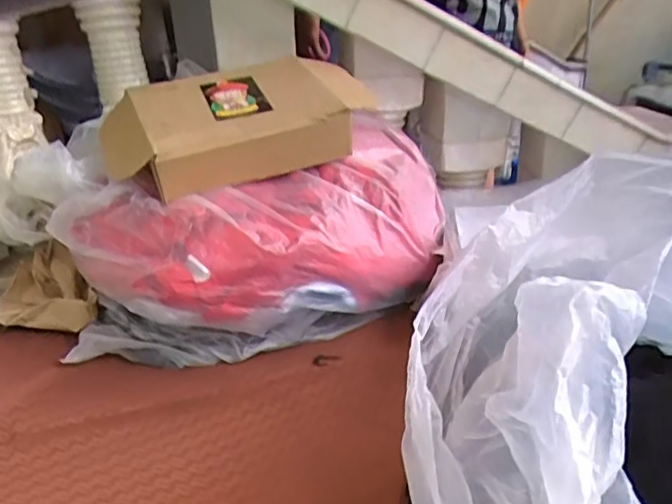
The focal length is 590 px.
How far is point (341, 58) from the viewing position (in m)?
1.108

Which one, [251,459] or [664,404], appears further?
[251,459]

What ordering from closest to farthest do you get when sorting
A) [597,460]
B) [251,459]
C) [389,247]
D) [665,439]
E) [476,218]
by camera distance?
1. [597,460]
2. [665,439]
3. [251,459]
4. [389,247]
5. [476,218]

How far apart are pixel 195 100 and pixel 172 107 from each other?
36 millimetres

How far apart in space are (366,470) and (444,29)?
0.752 m

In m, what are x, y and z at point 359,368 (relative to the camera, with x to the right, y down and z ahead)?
(0.031, 0.154, 0.781)

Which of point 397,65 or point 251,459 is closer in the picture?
point 251,459

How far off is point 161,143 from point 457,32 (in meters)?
0.563

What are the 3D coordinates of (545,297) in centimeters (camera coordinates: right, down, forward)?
(17.9, 3.9, 50.5)

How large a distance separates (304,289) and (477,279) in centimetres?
25.1

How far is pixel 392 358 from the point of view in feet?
2.647

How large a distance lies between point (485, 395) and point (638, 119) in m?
0.803

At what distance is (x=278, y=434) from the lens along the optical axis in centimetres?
69.2

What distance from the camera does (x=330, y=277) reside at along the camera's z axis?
0.770 m

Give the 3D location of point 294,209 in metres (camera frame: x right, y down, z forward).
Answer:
(-0.055, -0.056, 0.773)

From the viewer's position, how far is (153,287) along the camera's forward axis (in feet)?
2.301

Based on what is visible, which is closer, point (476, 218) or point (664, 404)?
point (664, 404)

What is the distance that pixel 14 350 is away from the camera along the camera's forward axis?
79.5 centimetres

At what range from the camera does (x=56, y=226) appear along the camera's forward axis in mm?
761

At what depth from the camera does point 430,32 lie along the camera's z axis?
1.058m

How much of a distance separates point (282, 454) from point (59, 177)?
0.454 meters

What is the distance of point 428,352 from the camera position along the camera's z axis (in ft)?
1.891

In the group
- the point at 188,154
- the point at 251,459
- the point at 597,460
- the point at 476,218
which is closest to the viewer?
the point at 597,460
